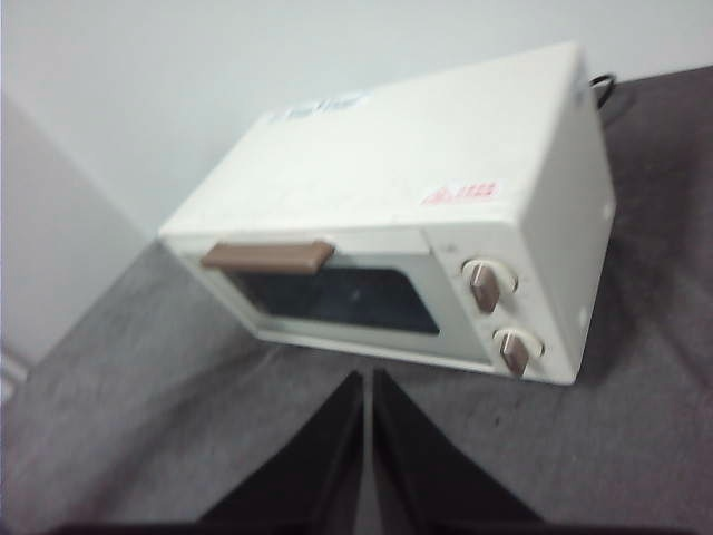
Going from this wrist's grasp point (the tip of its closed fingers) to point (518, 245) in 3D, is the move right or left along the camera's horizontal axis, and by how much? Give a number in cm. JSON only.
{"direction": "right", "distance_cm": 8.8}

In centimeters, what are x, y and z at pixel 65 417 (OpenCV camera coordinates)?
(-41.4, 20.9, 69.7)

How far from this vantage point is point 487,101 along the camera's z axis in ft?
1.265

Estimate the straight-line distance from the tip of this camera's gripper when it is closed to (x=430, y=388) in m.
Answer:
0.363

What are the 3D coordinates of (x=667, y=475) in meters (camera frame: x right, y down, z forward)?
(0.205, 0.142, 0.341)

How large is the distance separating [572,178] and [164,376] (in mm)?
556

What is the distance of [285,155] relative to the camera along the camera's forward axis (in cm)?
49.0

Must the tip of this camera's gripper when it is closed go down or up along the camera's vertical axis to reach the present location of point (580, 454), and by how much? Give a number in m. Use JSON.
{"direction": "down", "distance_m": 0.110}

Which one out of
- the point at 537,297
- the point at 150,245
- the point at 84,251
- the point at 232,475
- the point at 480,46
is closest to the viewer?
the point at 537,297

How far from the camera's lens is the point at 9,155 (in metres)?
1.289

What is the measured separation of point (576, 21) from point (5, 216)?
4.518 ft

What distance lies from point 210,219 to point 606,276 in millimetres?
373

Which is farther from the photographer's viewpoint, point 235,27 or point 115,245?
point 115,245

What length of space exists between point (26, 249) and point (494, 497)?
1575 mm

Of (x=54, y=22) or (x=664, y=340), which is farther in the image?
(x=54, y=22)

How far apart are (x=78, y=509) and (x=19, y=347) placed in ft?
3.292

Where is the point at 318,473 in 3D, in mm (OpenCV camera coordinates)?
(-7, 32, 77)

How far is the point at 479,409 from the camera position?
0.436 metres

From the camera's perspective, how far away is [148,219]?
1.521 meters

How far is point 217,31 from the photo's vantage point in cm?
88.5

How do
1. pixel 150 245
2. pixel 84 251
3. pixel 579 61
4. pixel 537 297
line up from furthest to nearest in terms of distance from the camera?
pixel 84 251 → pixel 150 245 → pixel 579 61 → pixel 537 297

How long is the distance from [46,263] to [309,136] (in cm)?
121.7

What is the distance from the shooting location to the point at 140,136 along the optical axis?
3.977 feet

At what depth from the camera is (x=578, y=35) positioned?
658 millimetres

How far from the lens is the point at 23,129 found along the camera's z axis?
51.47 inches

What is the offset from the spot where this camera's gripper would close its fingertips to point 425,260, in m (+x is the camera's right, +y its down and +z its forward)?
(0.040, -0.034, 0.220)

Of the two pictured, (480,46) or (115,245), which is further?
(115,245)
